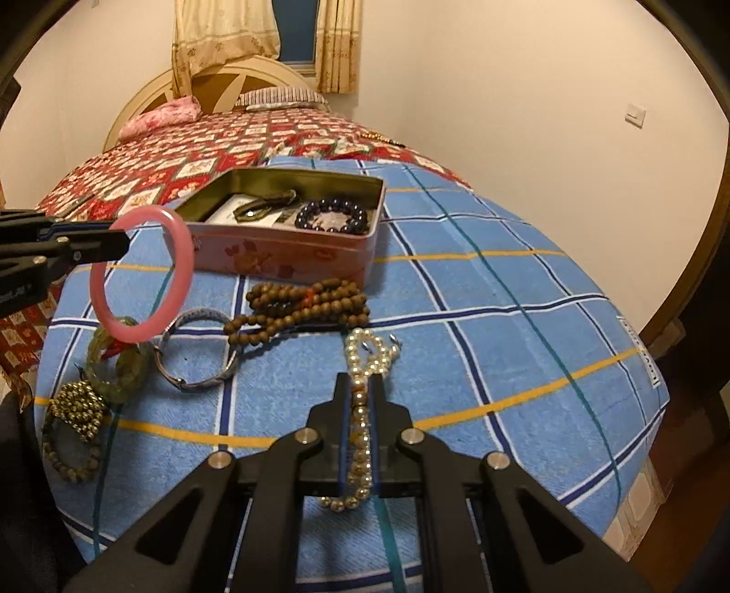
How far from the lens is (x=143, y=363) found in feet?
0.411

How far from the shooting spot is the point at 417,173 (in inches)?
13.99

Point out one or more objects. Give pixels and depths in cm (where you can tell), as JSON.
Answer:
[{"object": "gold bead bracelet", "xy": [78, 406]}, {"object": "green jade bangle", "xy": [123, 365]}, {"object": "pearl strand", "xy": [370, 354]}, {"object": "tin", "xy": [274, 256], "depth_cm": 18.2}, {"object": "brown wooden bead string", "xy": [301, 306]}, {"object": "silver bangle", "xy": [196, 356]}]

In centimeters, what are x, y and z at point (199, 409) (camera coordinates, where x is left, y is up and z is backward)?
(8.0, -5.0, -12.0)

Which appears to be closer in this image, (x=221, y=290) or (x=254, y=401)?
(x=254, y=401)

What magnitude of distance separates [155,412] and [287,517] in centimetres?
11.4

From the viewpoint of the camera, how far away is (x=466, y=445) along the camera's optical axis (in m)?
0.117

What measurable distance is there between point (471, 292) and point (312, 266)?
117 mm

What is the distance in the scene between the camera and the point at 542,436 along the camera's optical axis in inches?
4.52

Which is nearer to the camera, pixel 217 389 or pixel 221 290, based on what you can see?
pixel 217 389

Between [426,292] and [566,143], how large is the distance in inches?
36.52

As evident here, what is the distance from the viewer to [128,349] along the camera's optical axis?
0.131m

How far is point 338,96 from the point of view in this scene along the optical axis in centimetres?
145.2

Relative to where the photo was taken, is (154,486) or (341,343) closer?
(154,486)

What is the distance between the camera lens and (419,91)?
126.8 cm

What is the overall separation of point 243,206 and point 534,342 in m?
0.283

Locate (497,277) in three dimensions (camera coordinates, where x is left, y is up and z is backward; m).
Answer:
(-0.119, 0.028, -0.213)

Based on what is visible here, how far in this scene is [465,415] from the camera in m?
0.129
